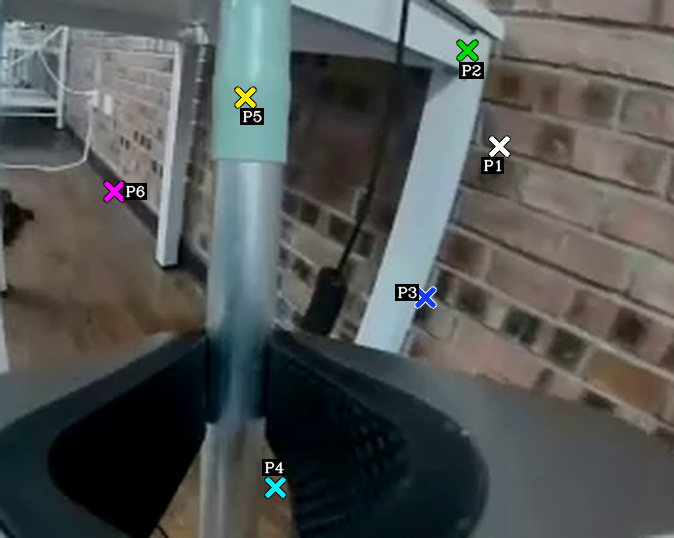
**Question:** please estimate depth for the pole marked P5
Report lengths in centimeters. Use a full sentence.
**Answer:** The z-distance from the camera to the pole marked P5 is 9.1 centimeters.

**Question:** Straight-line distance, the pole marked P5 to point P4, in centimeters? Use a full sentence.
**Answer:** The actual distance between the pole marked P5 and point P4 is close to 70.4 centimeters.

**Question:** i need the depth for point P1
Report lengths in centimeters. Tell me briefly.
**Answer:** Point P1 lies at roughly 50.2 centimeters from the camera.

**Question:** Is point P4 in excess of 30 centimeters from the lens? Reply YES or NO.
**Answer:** YES

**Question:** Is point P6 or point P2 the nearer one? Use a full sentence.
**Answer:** Out of point P6 and point P2, closest to the camera is point P2.

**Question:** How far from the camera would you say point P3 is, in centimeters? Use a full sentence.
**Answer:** The distance between the camera and point P3 comes out to 63.3 centimeters.

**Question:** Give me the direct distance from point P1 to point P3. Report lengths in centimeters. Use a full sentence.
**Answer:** The 3D distance between point P1 and point P3 comes to 25.9 centimeters.

